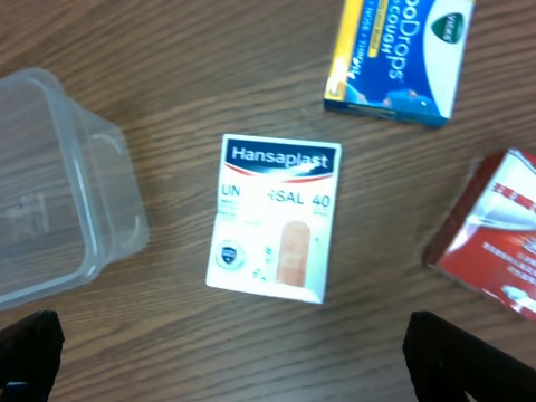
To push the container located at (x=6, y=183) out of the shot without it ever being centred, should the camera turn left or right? Right.
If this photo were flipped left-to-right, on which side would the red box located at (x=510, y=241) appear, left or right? Left.
